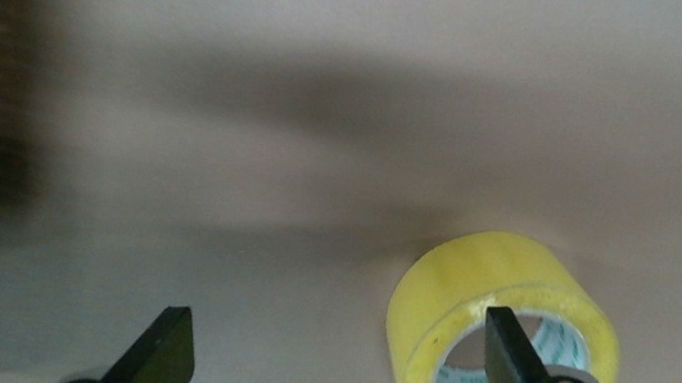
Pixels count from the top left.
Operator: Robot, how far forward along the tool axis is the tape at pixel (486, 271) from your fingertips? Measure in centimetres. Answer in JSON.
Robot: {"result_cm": 6.9}
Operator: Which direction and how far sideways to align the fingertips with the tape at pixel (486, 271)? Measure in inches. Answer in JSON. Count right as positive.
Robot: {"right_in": 2.5}
